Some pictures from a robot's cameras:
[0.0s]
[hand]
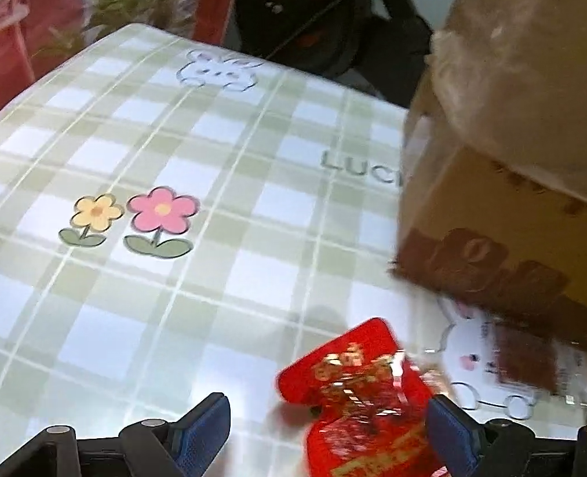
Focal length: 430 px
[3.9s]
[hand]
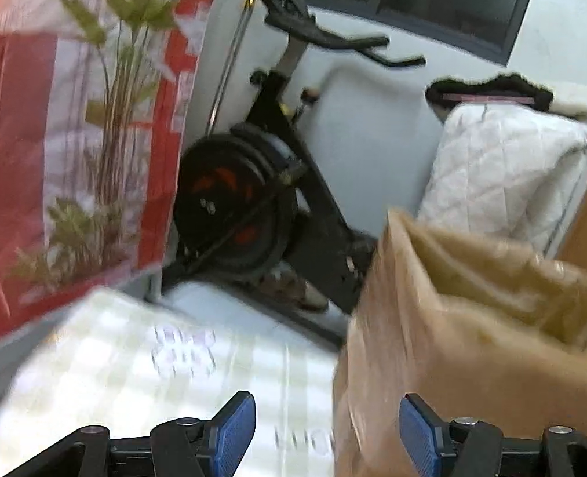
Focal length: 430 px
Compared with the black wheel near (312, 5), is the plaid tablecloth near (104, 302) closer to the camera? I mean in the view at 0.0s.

yes

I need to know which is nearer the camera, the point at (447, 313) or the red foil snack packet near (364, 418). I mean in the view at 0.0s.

the red foil snack packet near (364, 418)

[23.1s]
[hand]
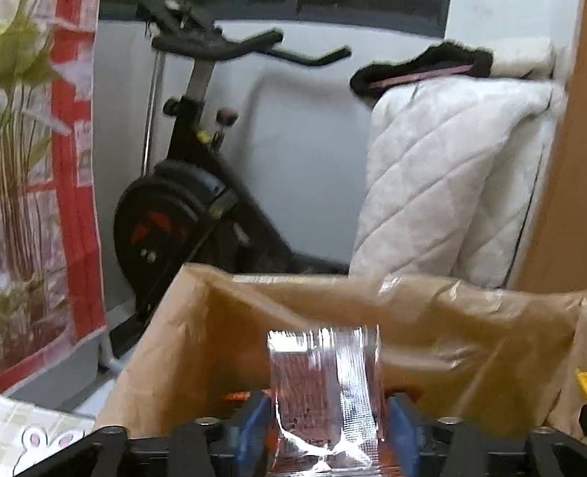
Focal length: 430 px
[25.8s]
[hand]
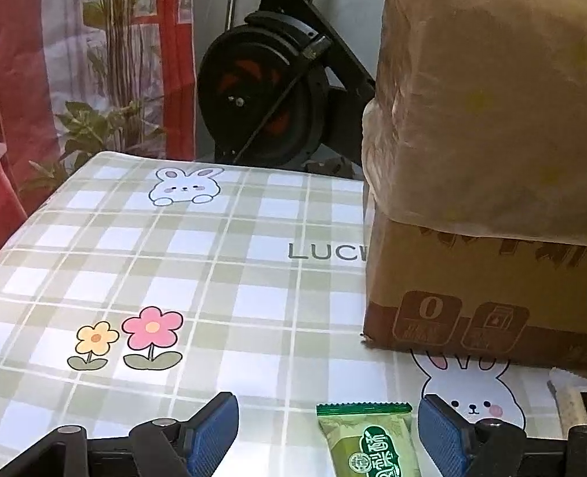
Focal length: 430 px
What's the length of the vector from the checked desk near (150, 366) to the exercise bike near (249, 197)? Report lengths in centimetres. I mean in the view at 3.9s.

88.7 centimeters

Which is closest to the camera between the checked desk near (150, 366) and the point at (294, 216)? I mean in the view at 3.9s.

the checked desk near (150, 366)

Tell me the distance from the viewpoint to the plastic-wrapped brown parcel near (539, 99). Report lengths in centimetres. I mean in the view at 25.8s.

15.8 centimeters

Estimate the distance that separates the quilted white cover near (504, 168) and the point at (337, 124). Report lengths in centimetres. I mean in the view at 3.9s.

75.0 centimeters

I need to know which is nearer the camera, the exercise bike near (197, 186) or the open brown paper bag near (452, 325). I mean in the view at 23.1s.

the open brown paper bag

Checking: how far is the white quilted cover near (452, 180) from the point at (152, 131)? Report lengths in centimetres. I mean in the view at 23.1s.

107.8 centimeters

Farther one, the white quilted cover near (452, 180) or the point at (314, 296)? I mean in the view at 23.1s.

the white quilted cover near (452, 180)

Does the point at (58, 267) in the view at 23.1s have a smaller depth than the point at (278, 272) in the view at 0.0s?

no

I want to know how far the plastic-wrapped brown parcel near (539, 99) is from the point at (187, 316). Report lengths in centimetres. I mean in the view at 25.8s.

24.6 centimeters

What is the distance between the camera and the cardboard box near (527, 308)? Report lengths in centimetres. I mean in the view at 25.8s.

22.6 centimeters

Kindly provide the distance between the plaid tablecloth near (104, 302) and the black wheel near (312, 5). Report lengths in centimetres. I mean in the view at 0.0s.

111.2 centimeters

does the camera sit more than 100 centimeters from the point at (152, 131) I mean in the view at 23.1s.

yes

